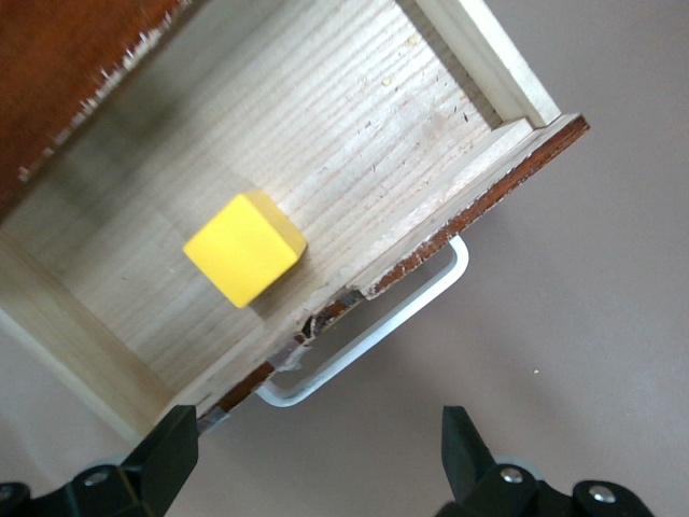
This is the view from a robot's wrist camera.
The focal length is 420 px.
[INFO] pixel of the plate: not visible
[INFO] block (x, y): (244, 249)
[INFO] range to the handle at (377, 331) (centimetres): 27.0
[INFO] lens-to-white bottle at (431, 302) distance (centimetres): white bottle not visible
